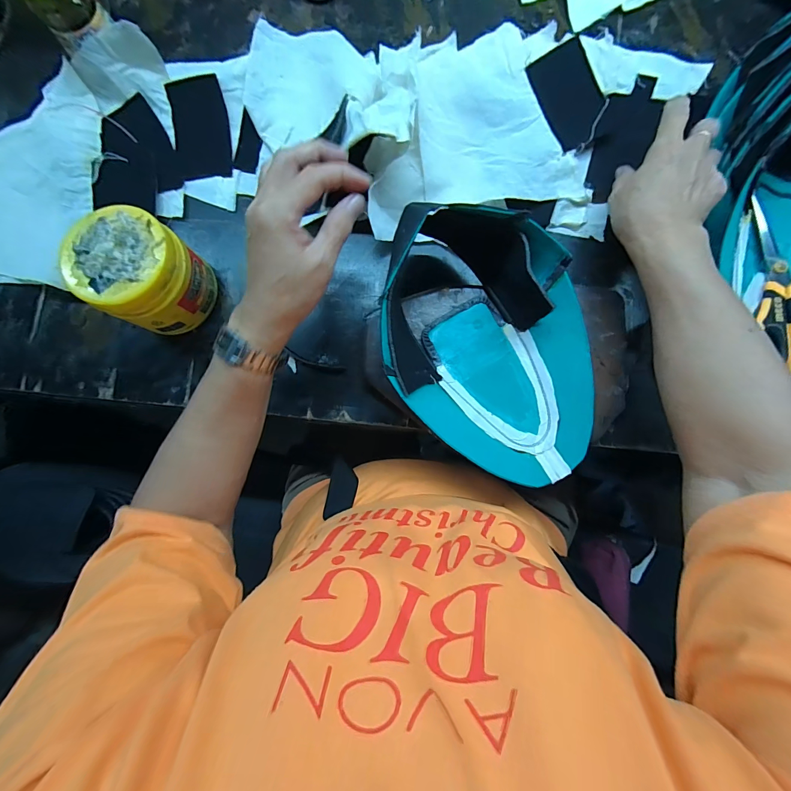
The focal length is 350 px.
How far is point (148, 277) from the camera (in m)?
0.298
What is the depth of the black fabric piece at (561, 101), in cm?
37.6
